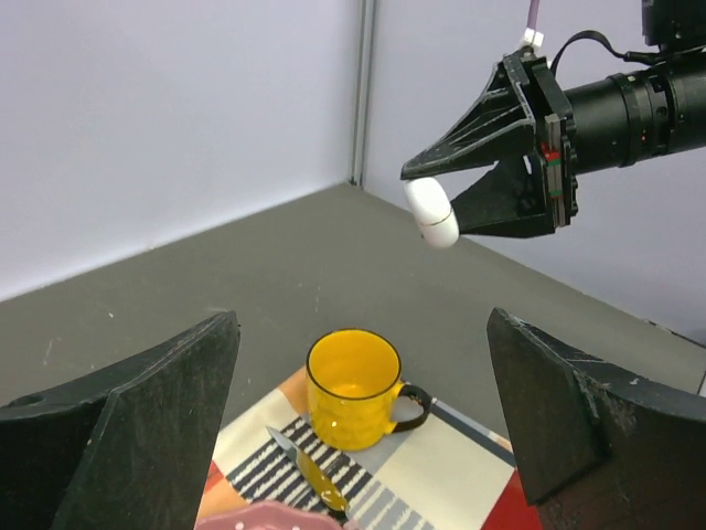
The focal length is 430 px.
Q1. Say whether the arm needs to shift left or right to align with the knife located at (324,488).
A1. left

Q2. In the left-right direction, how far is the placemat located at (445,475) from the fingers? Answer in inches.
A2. right by 3.2 in

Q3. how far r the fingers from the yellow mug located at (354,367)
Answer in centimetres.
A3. 31.6 cm

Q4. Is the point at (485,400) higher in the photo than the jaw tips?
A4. no

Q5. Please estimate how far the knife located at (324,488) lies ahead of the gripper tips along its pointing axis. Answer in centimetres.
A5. 1.2 cm

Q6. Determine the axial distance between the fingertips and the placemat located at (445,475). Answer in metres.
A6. 0.028 m

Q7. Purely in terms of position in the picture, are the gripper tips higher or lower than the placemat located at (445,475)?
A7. higher

